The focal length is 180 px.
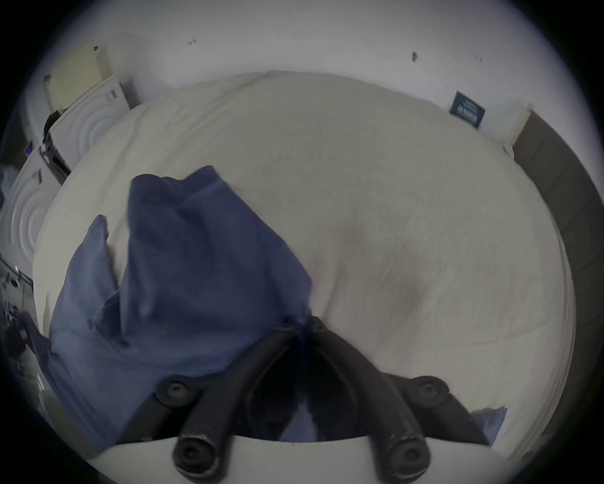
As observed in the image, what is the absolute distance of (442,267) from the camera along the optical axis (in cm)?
12.8

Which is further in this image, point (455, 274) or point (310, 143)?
point (310, 143)

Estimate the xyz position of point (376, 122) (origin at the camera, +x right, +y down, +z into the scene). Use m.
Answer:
(0.127, -0.205, 0.244)

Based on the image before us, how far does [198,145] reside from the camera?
0.204 metres

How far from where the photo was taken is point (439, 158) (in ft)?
0.676

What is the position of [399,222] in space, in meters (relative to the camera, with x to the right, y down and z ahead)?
(0.090, -0.018, 0.148)

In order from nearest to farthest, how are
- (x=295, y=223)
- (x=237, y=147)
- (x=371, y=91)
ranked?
(x=295, y=223)
(x=237, y=147)
(x=371, y=91)

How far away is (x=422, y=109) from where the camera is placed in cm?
34.9

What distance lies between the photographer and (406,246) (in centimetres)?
13.8

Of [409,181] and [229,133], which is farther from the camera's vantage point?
[229,133]

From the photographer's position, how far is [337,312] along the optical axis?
116 mm

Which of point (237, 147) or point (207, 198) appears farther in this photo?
point (237, 147)

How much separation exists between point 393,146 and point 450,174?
0.317 ft

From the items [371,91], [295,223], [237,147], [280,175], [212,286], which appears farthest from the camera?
[371,91]

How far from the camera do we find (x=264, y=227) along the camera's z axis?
0.473 feet

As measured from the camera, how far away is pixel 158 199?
14.7 cm

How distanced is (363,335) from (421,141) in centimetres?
30.5

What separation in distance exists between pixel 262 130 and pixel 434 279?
0.268 meters

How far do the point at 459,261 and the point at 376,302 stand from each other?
10.4 cm

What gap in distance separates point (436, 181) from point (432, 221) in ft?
0.247

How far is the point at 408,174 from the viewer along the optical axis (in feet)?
0.590

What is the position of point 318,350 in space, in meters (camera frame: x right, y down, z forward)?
(0.008, 0.053, 0.077)

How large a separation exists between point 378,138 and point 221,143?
220mm
